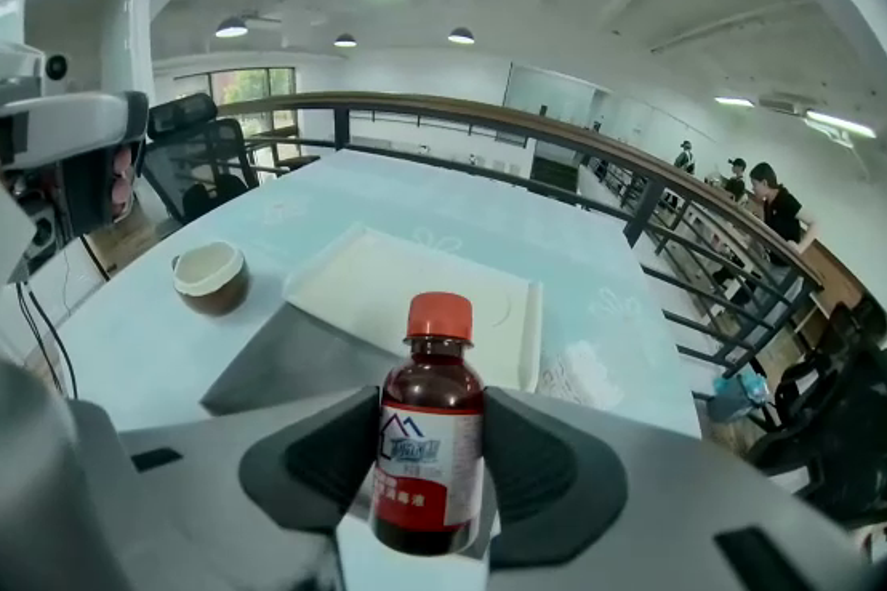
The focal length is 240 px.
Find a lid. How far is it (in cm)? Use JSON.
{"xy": [434, 313], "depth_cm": 10.1}
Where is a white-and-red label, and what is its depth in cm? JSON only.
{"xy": [428, 486], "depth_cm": 6.9}
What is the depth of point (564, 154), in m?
5.635
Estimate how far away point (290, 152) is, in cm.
429.8
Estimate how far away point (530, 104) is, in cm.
526.5
